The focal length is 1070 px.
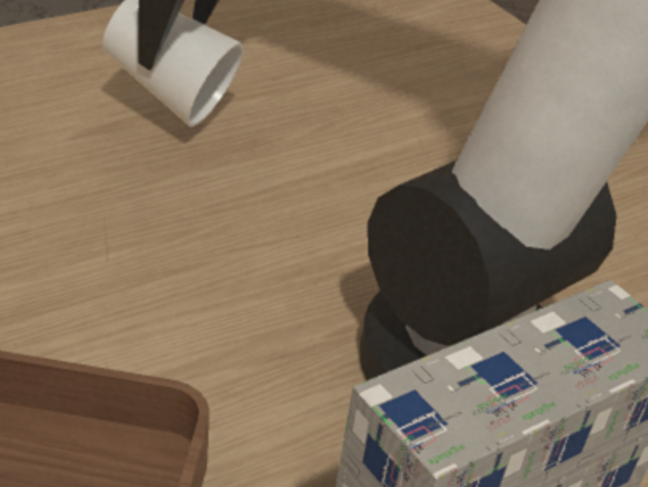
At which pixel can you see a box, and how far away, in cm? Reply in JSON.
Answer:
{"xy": [491, 484], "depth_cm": 46.9}

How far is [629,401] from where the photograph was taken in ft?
1.643

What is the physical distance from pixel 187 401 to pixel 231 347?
10.3 cm

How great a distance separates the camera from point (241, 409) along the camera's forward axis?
719 mm

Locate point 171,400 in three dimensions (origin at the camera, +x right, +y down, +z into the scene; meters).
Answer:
(-0.098, 0.100, 0.674)

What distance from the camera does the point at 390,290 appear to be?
706 millimetres

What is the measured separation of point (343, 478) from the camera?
0.506m

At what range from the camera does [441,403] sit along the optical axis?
0.470 metres

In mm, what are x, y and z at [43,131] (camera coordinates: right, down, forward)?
(-256, -103, 964)

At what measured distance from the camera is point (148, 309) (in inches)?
31.08

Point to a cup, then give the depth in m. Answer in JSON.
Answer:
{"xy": [177, 61], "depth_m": 0.894}

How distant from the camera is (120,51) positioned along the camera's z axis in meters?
0.915

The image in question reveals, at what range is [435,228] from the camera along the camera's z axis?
650mm
